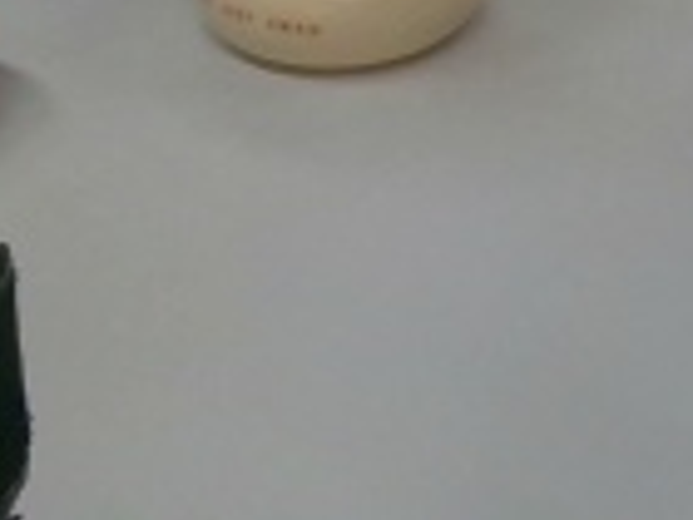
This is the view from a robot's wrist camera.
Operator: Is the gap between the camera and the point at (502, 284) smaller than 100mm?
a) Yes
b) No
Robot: b
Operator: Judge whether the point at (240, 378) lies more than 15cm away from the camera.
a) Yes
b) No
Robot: a
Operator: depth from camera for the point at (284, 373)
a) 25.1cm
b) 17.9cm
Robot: a
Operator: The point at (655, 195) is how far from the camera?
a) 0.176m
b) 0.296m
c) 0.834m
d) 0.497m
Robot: b
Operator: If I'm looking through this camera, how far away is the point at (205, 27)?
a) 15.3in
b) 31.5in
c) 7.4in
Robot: a
